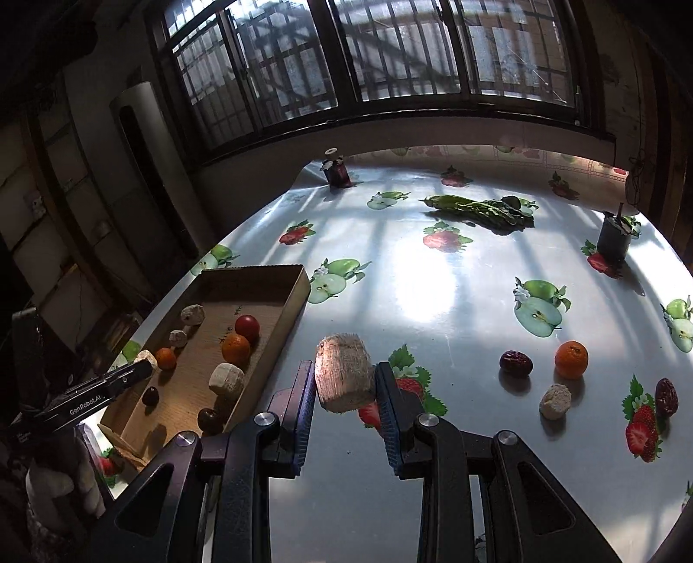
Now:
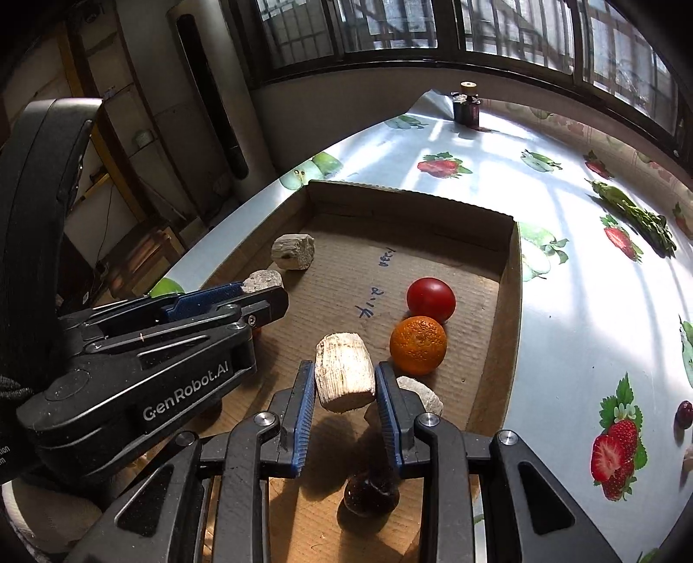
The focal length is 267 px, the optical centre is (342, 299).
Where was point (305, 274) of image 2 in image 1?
[200, 326]
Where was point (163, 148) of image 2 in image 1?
[121, 237]
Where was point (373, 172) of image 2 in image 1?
[249, 252]
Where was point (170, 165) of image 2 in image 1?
[128, 252]
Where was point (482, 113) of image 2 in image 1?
[351, 169]
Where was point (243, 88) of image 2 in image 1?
[183, 174]
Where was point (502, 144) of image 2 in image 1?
[358, 195]
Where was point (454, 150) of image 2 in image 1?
[313, 215]
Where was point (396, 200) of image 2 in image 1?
[243, 273]
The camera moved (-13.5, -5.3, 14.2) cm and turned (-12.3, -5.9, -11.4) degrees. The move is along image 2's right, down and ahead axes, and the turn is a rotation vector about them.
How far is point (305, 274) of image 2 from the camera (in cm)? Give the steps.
Same point in image 1: (200, 326)
Lens distortion: too large to triangulate
Depth by eye: about 21.7 cm
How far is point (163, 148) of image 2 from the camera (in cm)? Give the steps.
Same point in image 1: (121, 237)
Lens distortion: too large to triangulate
Depth by eye: about 124.3 cm
